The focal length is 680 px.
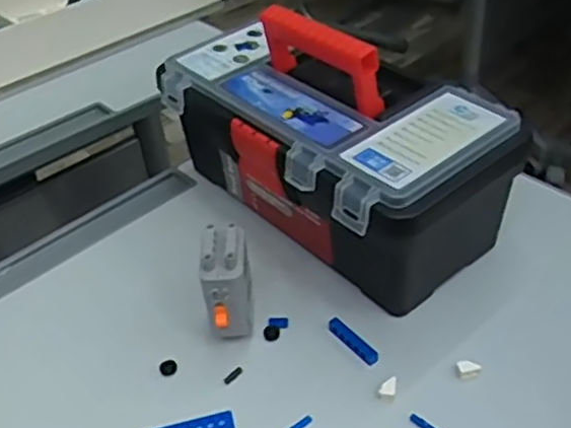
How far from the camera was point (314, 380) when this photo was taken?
0.499 m

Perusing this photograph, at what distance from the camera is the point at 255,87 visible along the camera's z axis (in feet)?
1.905

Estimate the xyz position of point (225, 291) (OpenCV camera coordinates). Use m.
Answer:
(-0.043, 0.056, 0.488)

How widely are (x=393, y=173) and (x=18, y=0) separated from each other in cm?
84.8

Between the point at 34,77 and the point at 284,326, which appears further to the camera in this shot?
the point at 34,77

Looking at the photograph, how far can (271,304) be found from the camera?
0.548 m

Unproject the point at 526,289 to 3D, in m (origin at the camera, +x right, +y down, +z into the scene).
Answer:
(0.209, 0.065, 0.582)

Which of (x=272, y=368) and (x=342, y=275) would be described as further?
(x=342, y=275)

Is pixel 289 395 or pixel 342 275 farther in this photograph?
pixel 342 275

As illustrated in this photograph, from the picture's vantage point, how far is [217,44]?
2.105 ft

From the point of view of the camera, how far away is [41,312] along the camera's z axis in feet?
1.870

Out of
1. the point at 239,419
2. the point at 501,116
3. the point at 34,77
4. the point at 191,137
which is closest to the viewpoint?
the point at 239,419

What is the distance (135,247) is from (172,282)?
0.055 meters

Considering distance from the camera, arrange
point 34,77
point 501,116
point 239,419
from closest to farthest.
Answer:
point 239,419 → point 501,116 → point 34,77

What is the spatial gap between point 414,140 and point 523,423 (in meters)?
0.253

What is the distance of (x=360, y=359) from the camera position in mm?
516

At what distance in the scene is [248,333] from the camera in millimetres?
527

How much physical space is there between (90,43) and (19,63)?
109 mm

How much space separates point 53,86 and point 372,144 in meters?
0.604

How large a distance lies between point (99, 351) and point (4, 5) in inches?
30.28

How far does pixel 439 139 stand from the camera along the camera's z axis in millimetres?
507

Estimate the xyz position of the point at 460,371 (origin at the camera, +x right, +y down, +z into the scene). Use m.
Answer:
(0.127, 0.114, 0.487)

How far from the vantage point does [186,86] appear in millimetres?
607
